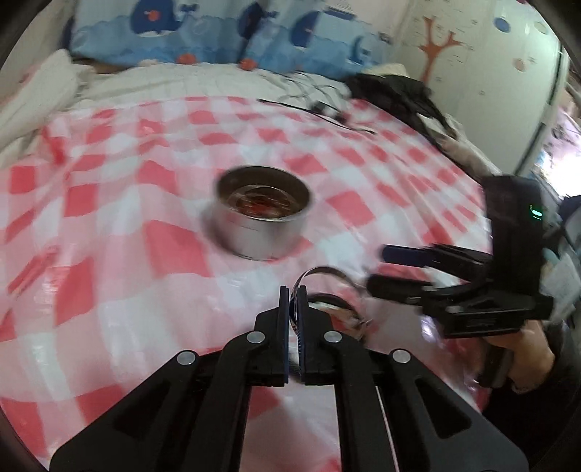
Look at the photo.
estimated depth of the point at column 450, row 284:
23 cm
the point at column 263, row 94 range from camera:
61 cm
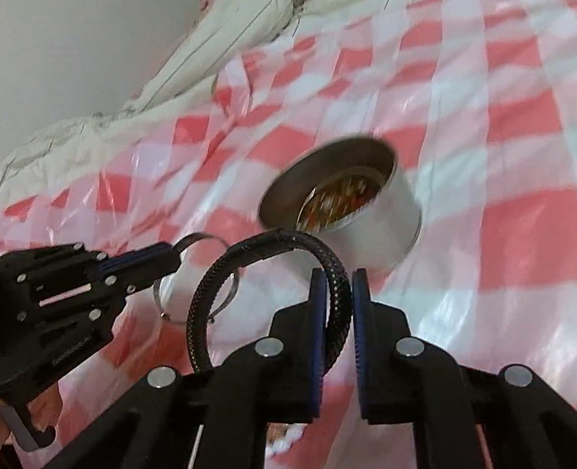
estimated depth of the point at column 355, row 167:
24 cm
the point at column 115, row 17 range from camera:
84 cm
